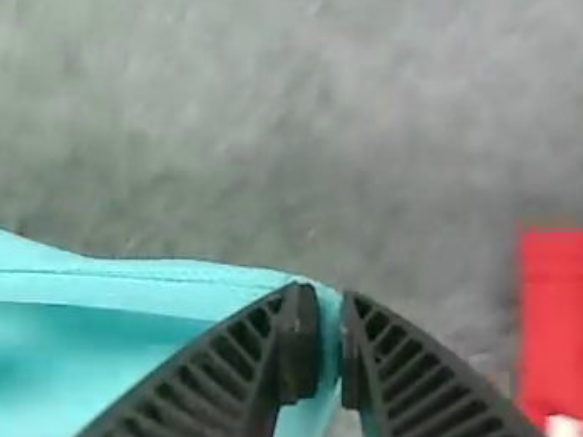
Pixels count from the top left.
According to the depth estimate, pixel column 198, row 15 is 0.331 metres from the camera.
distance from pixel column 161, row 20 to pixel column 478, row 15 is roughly 0.143 metres
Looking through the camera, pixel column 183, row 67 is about 0.328 metres away.
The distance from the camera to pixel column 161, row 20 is 0.330 metres.
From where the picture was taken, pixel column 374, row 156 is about 0.330 metres away.
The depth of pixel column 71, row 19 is 0.327 metres.
